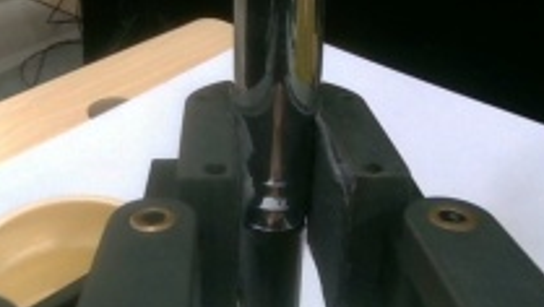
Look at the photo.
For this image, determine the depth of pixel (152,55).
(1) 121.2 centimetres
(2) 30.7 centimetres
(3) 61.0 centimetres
(3)

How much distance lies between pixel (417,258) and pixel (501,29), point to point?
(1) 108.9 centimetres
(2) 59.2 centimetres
(1)

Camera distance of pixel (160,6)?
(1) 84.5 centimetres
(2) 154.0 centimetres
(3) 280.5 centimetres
(2)

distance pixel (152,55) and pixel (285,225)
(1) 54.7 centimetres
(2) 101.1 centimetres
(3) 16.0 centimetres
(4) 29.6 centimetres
(1)

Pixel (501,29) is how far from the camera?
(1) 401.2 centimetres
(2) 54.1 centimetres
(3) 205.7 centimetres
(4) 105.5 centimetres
(4)

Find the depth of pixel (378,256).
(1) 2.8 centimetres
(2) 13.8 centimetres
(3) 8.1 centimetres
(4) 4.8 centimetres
(3)

